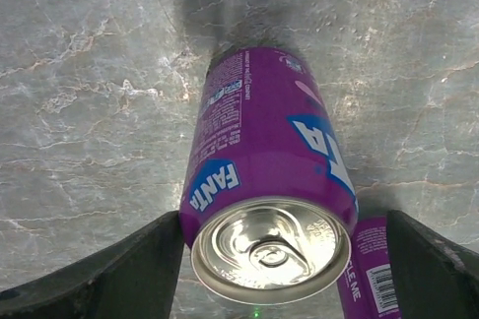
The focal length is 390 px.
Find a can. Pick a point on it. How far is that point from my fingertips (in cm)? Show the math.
Where the fingertips would meet: at (283, 215), depth ≈ 14.9 cm
Can: at (267, 213), depth ≈ 11.8 cm
Forward = object depth - fingertip depth = 11.8 - 14.9 = -3.1 cm
Right of the fingertips ≈ -0.4 cm
Down from the fingertips ≈ -0.5 cm
Straight-line distance = sqrt(forward^2 + right^2 + down^2) = sqrt((-3.1)^2 + (-0.4)^2 + (-0.5)^2) = 3.2 cm
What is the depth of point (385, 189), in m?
0.27
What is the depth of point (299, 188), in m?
0.12
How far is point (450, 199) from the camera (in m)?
0.28
